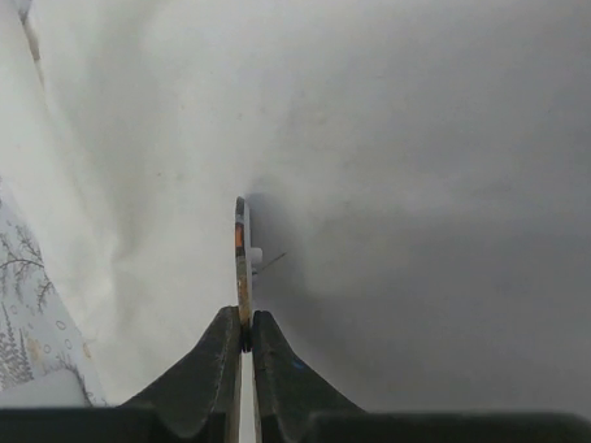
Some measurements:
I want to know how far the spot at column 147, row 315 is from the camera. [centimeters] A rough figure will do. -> 20cm
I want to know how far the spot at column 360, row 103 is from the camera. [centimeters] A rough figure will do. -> 13cm
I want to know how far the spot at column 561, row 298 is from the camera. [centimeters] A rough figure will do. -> 11cm
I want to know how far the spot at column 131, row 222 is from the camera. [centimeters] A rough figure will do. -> 19cm
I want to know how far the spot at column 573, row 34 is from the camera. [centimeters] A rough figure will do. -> 10cm
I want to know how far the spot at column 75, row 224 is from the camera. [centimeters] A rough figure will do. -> 20cm
